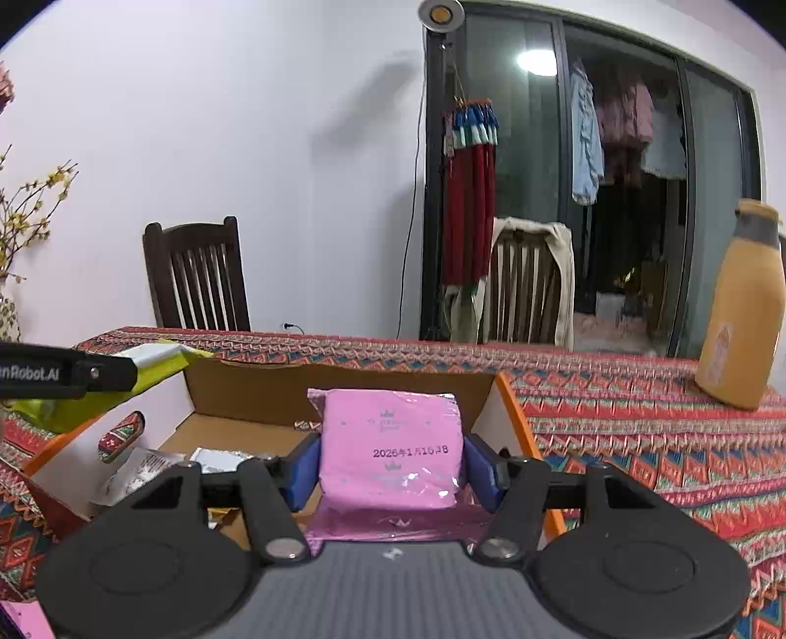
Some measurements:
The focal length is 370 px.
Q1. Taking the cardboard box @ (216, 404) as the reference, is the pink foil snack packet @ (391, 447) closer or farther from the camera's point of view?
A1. closer

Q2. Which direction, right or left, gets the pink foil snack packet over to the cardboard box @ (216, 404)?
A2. left

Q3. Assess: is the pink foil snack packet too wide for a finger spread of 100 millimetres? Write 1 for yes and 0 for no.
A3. 0

